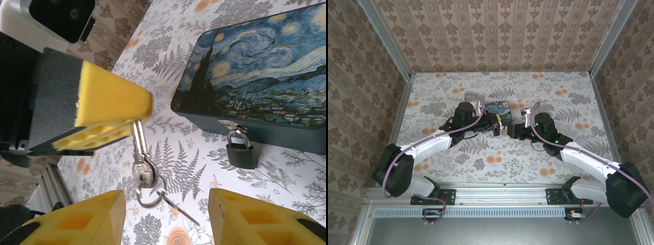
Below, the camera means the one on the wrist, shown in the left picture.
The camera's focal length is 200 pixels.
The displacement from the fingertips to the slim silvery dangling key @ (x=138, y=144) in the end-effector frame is 0.6 inches to the left, 0.5 inches up and 1.1 inches forward.
